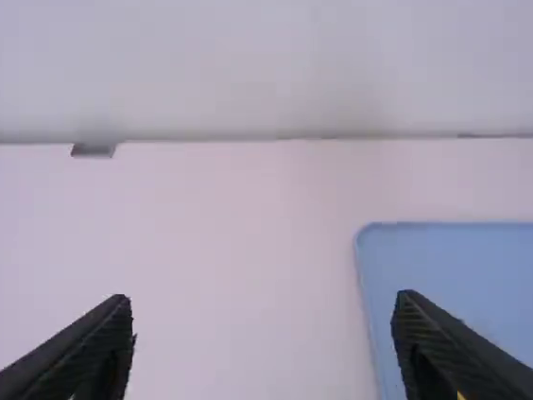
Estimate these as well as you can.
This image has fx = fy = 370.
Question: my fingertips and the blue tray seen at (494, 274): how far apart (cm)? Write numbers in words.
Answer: forty-three centimetres

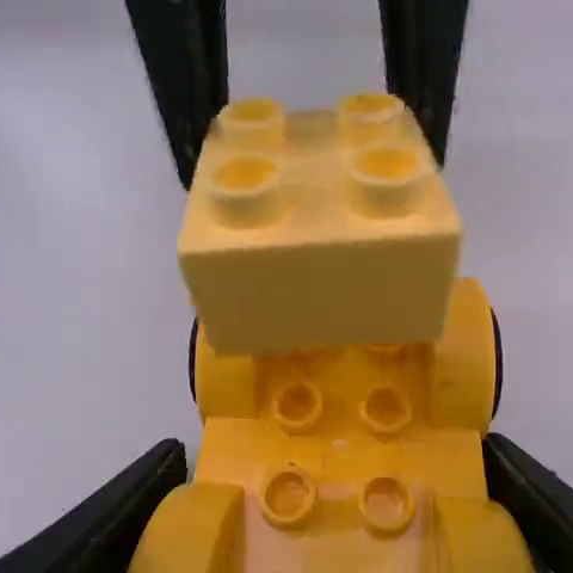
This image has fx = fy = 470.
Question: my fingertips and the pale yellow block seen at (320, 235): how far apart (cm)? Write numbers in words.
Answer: six centimetres

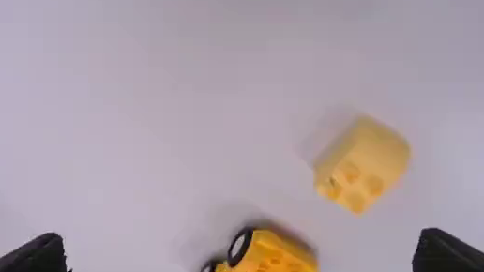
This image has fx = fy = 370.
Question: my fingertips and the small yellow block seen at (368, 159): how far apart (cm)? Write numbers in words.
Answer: twelve centimetres

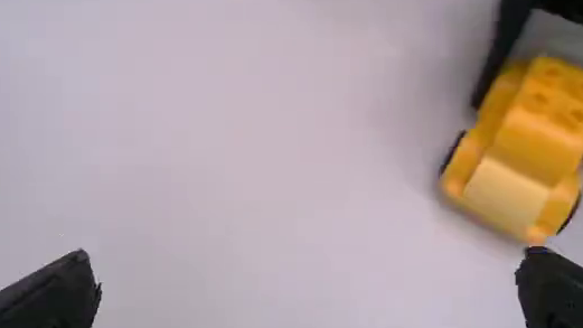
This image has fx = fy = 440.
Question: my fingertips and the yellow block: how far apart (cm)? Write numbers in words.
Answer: fourteen centimetres

